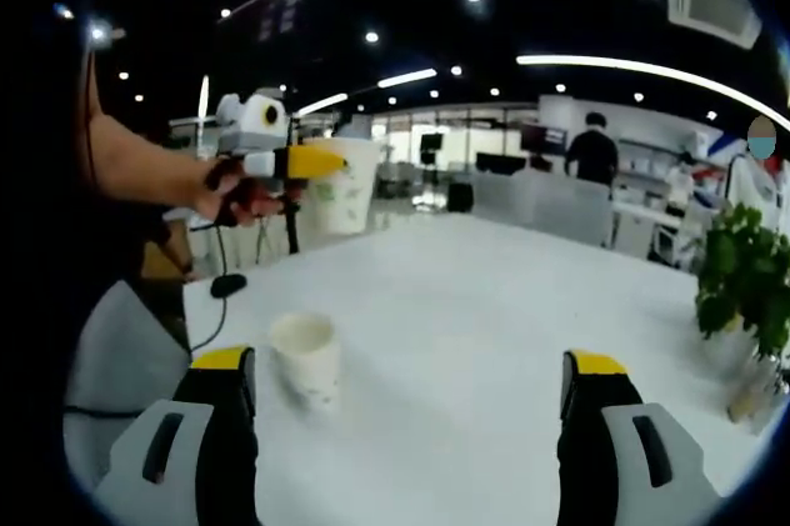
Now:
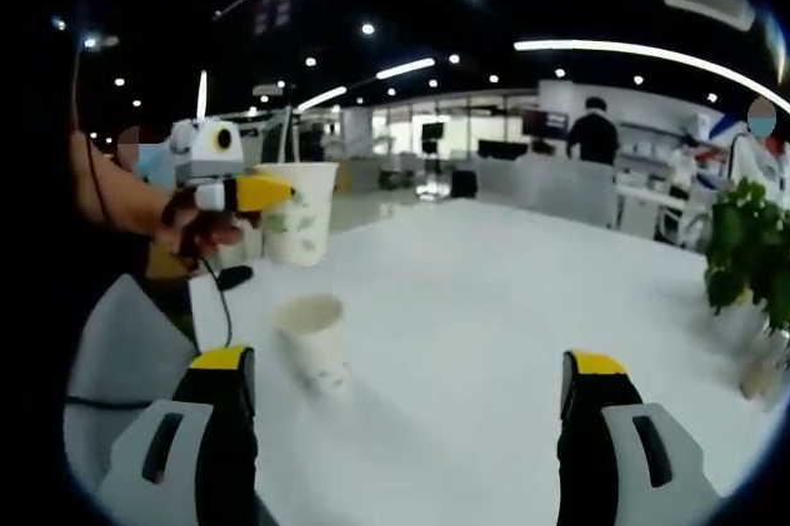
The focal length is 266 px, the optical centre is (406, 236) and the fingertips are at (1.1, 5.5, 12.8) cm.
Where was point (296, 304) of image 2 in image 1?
[287, 323]
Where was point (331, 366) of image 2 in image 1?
[321, 385]
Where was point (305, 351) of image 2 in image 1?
[295, 370]
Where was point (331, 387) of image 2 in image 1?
[321, 404]
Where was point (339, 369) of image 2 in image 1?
[329, 387]
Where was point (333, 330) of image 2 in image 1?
[323, 351]
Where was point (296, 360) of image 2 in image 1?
[287, 378]
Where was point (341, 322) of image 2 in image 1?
[332, 344]
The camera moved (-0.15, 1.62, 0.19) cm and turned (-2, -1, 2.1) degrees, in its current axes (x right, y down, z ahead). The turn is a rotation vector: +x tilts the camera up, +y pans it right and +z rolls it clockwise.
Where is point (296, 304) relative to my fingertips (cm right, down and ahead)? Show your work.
Same point in image 1: (287, 323)
Lens distortion: too large to triangulate
Estimated depth ≈ 26.4 cm
Right of the camera ≈ -11.8 cm
Down from the camera ≈ 7.4 cm
Offset = (right, down, depth) - fingertips = (-11.8, 7.4, 26.4) - (1.1, 5.5, 12.8) = (-12.9, 1.9, 13.6) cm
Between the fingers? no
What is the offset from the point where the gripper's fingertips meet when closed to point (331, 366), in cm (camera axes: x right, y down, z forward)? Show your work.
Same point in image 1: (321, 385)
Lens distortion: too large to triangulate
Estimated depth ≈ 23.9 cm
Right of the camera ≈ -7.5 cm
Down from the camera ≈ 13.3 cm
Offset = (right, down, depth) - fingertips = (-7.5, 13.3, 23.9) - (1.1, 5.5, 12.8) = (-8.6, 7.8, 11.1) cm
Between the fingers? no
